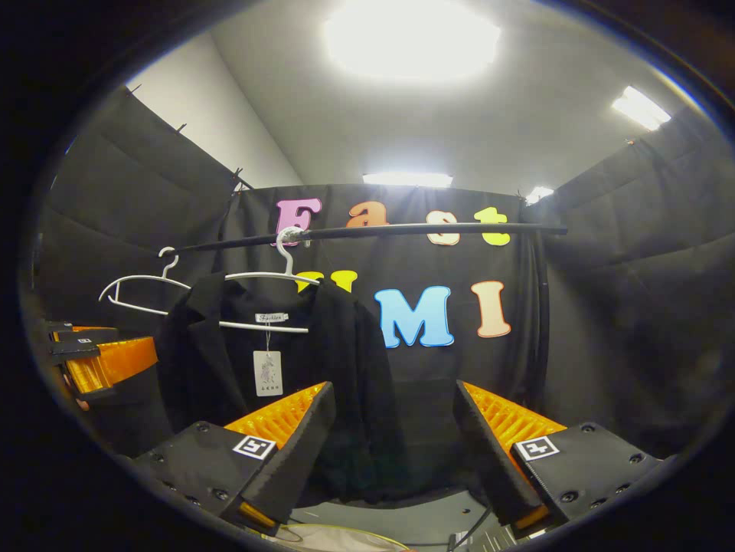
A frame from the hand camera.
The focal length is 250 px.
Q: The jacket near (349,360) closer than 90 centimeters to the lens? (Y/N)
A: Y.
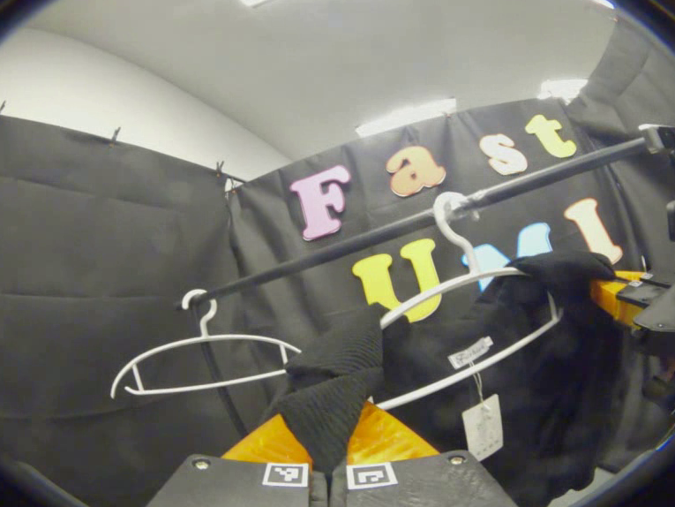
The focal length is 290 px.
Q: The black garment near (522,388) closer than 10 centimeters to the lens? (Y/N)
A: N.
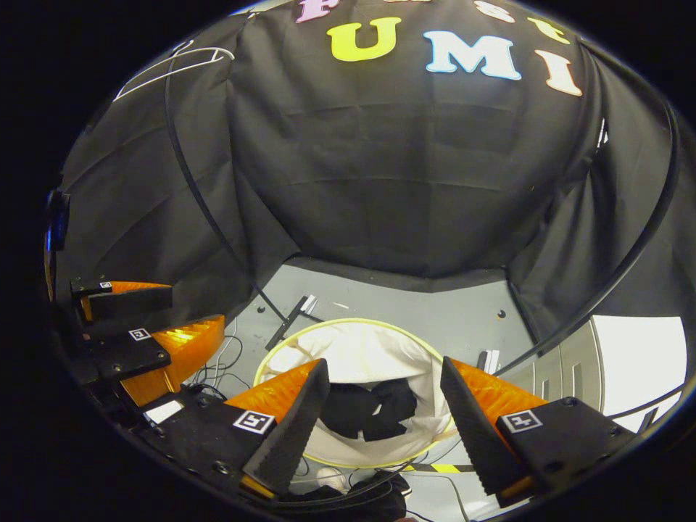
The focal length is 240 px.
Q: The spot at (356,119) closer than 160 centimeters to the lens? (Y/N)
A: Y.
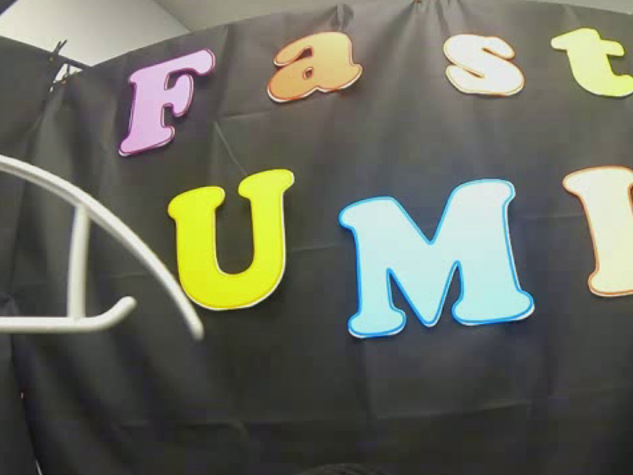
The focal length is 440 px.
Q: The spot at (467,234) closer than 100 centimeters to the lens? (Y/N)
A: Y.
